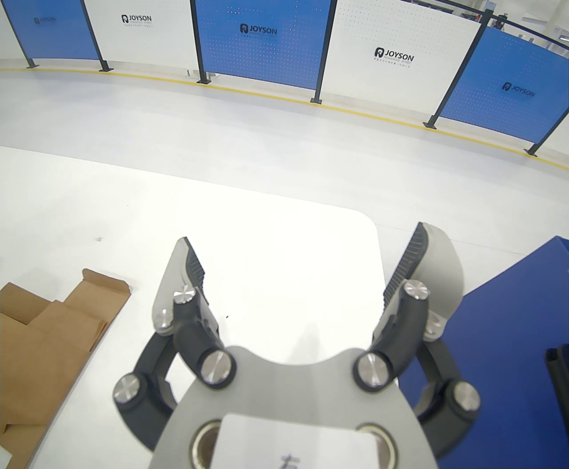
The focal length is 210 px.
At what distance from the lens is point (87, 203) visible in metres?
0.363

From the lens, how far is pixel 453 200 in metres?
1.683

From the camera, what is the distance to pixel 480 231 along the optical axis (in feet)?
4.835

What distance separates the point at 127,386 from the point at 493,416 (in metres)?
0.411

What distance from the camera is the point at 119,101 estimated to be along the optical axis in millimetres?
2174

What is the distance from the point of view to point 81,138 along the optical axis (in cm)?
166.5

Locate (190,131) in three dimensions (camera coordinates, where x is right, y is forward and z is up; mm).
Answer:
(-937, 1909, 842)

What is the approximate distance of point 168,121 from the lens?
78.33 inches

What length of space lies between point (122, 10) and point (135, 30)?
0.829ft

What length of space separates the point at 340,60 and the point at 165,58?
2.242m

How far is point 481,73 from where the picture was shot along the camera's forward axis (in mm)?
2135

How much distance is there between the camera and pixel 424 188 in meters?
1.734

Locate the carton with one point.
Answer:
(39, 338)

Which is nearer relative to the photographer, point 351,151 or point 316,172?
point 316,172

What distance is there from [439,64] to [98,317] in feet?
10.576

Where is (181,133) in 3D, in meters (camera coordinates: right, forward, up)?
(-1.016, 1.879, 0.819)

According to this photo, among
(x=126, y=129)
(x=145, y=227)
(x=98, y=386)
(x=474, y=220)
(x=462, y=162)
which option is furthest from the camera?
(x=462, y=162)

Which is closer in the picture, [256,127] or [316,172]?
[316,172]
